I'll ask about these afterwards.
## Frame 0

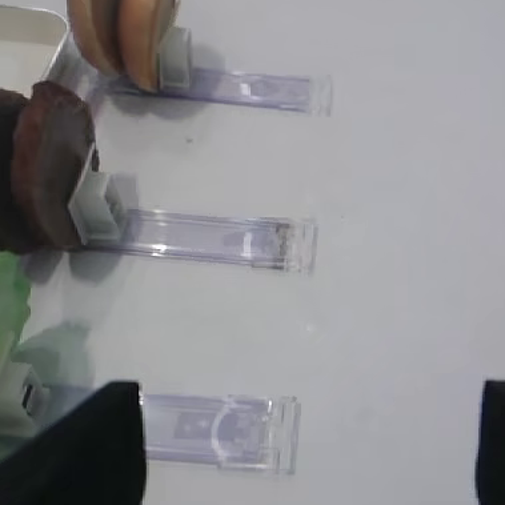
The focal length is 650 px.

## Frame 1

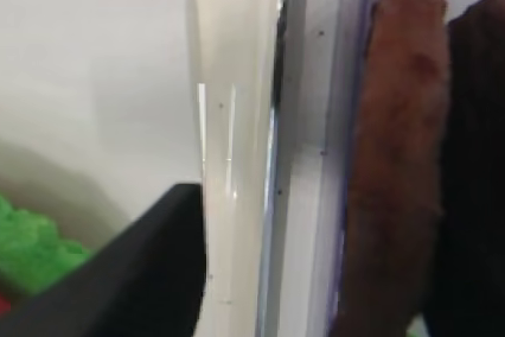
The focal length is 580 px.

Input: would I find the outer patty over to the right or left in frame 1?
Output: right
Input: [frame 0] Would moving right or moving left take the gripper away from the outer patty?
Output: right
